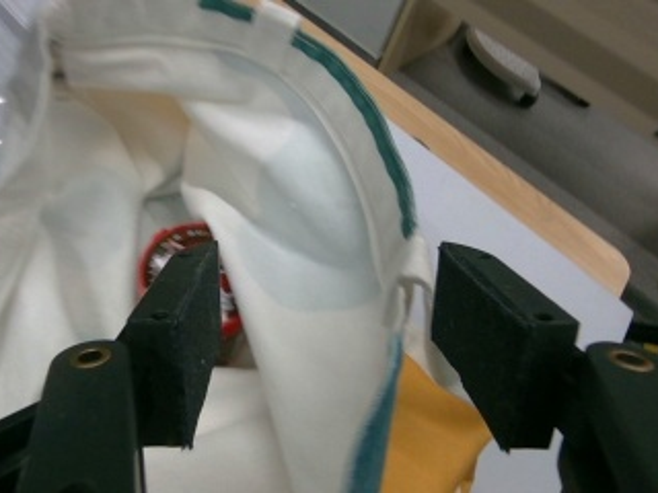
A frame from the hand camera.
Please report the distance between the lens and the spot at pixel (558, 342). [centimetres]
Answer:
7.4 cm
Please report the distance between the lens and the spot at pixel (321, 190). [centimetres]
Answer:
23.8 cm
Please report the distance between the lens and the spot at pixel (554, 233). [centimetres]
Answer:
48.7 cm
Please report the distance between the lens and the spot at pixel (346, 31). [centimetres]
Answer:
161.9 cm
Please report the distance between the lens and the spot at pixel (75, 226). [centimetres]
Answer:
25.6 cm
